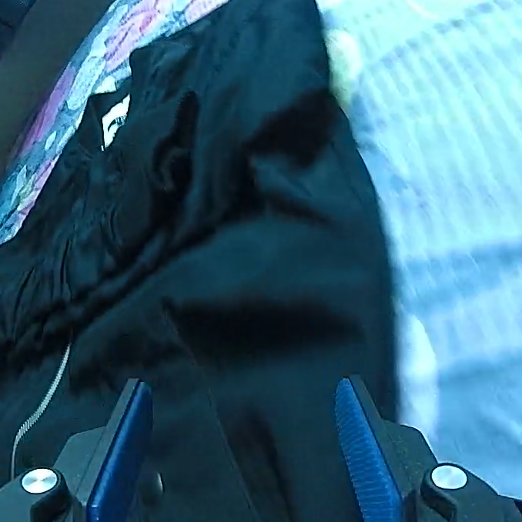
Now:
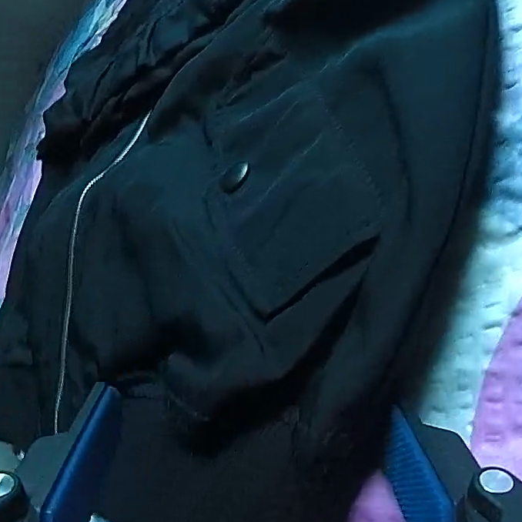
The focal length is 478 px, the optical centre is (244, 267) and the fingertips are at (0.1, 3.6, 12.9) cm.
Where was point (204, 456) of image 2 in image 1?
out of view
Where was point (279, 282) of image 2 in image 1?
out of view
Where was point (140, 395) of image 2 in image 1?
out of view
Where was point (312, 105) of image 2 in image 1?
[217, 438]
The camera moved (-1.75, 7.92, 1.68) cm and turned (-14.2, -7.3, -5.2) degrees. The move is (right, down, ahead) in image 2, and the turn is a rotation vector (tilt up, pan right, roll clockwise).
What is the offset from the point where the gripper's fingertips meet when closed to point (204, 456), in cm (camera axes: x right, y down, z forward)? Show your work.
Same point in image 1: out of view, so can't triangulate
Depth by eye: about 15.2 cm
Right of the camera: about -1.4 cm
Down from the camera: about 6.4 cm
Offset = (right, down, depth) - fingertips = (-1.4, 6.4, 15.2) - (0.1, 3.6, 12.9) = (-1.5, 2.8, 2.3) cm
If I closed now, would that point be between the fingertips? no
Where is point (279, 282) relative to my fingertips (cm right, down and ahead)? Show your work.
Same point in image 1: out of view, so can't triangulate
Depth by eye: about 14.1 cm
Right of the camera = (x - centre x) * depth / focal length = (279 - 244) * 14.1 / 478 = 1.0 cm
Down from the camera = (y - centre y) * depth / focal length = (282 - 267) * 14.1 / 478 = 0.4 cm
Offset = (right, down, depth) - fingertips = (1.0, 0.4, 14.1) - (0.1, 3.6, 12.9) = (0.9, -3.2, 1.2) cm
If I closed now, would that point be between the fingertips? no
